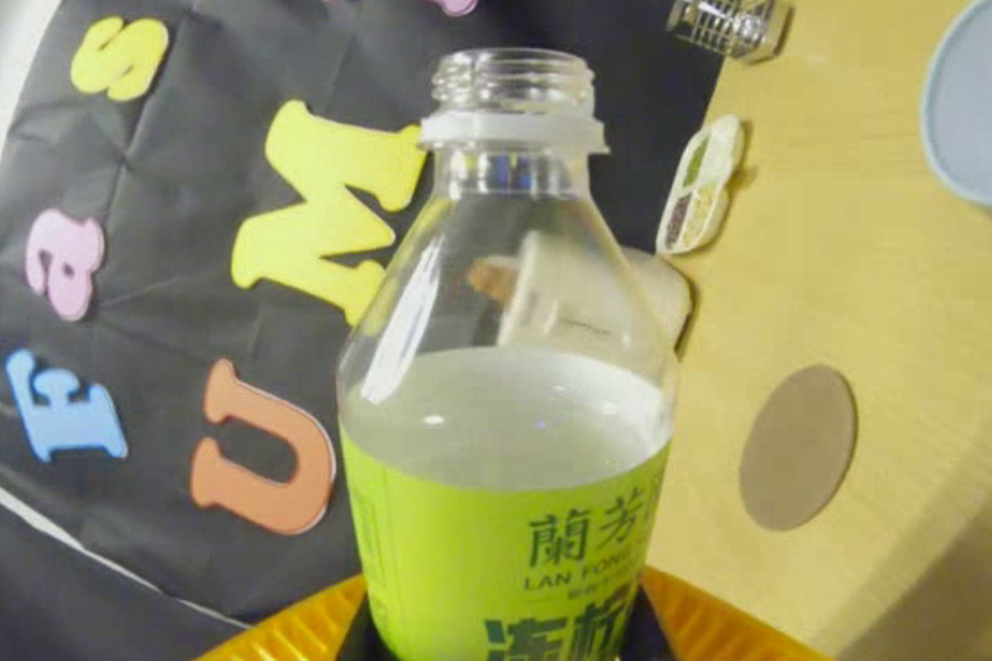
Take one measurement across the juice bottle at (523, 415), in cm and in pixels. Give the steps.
Real size: about 5.1 cm
Opposite edges: (344, 415), (672, 415)
Size in pixels = 672 - 344 = 328 px
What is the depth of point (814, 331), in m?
0.34
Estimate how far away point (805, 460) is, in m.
0.30
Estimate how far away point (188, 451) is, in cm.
92.4
